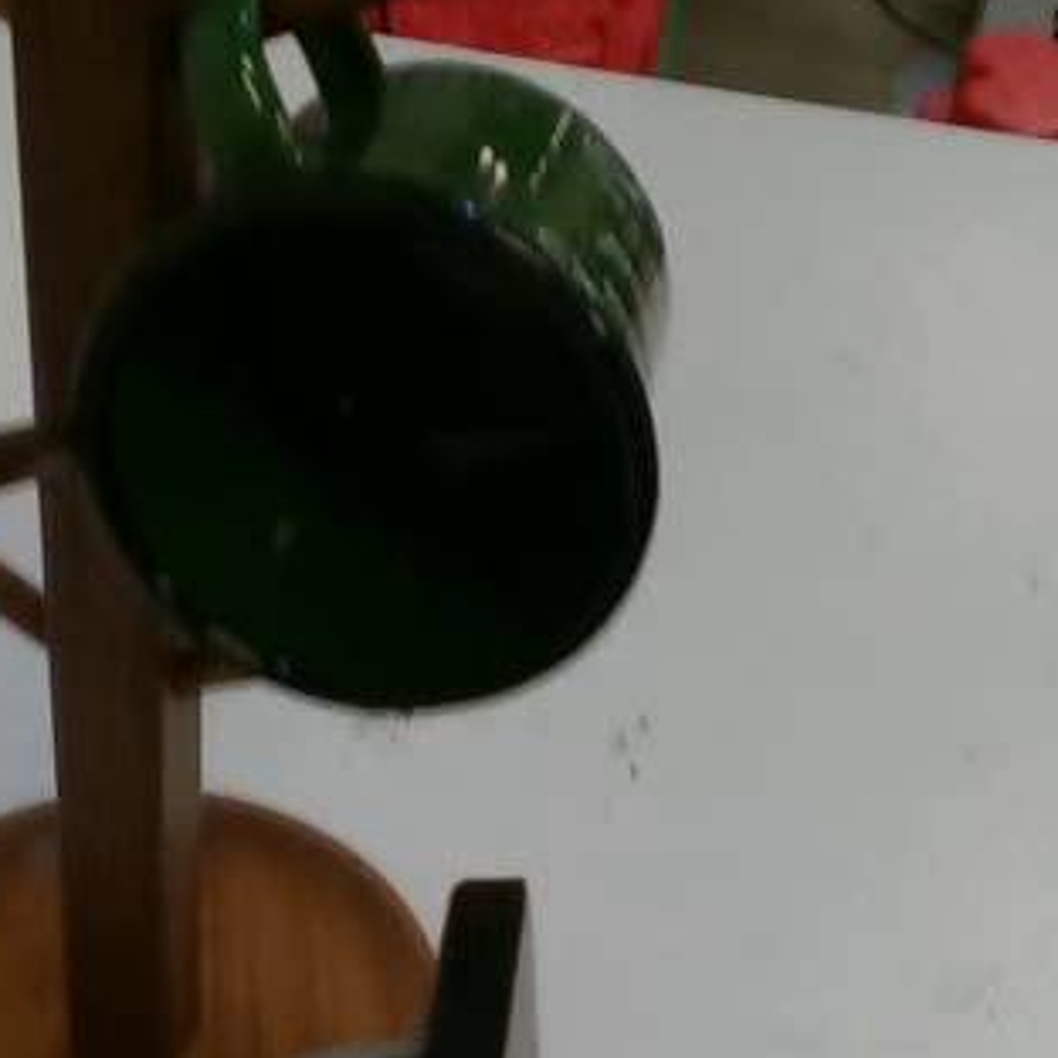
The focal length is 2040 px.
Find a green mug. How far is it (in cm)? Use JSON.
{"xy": [367, 435], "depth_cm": 37.5}
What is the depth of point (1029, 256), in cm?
84.0
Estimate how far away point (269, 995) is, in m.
0.50
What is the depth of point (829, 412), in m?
0.74
